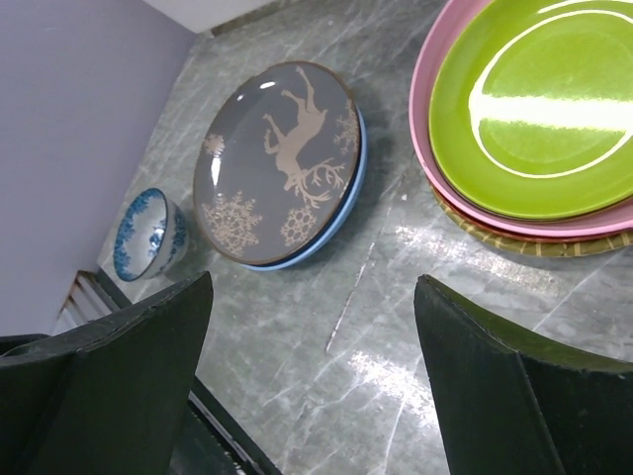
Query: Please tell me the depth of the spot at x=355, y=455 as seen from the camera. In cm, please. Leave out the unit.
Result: 29
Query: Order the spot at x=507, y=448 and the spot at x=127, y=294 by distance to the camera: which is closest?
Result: spot at x=507, y=448
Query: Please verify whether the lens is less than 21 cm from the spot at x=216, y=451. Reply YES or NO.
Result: NO.
